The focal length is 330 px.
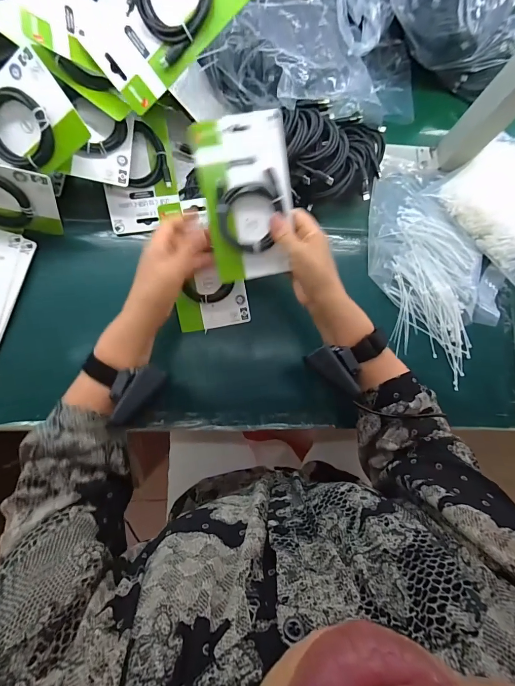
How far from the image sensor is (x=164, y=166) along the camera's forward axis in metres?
0.47

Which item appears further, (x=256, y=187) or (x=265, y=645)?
(x=256, y=187)

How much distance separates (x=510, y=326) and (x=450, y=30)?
42.7 cm

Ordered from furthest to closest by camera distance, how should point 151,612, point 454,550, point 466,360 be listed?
point 466,360, point 454,550, point 151,612

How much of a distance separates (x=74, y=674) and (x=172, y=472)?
19.40 inches

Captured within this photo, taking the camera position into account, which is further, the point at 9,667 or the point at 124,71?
the point at 124,71

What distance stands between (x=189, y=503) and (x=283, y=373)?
26.9 centimetres

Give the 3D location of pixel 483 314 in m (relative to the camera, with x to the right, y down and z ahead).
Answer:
(0.323, -0.040, 0.479)

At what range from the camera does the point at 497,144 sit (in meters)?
0.54

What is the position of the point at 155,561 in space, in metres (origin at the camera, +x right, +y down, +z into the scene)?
(-0.080, 0.172, 0.264)

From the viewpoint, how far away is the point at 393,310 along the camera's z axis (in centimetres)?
50.0

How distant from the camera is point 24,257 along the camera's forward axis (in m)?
0.46

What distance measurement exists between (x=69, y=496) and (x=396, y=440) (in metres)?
0.35

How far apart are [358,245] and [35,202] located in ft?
1.48

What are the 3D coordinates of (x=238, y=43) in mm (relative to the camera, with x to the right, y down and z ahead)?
(-25, -391, 436)

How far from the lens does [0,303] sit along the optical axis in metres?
0.45

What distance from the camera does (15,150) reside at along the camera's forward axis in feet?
1.34

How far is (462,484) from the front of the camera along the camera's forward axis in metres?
0.31

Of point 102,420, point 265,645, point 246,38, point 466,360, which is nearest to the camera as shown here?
point 265,645

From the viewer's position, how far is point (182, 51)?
1.209 ft

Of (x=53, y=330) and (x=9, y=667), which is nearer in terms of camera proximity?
(x=9, y=667)

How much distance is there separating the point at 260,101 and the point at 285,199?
0.753 ft

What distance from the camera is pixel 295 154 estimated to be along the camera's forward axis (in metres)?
0.45
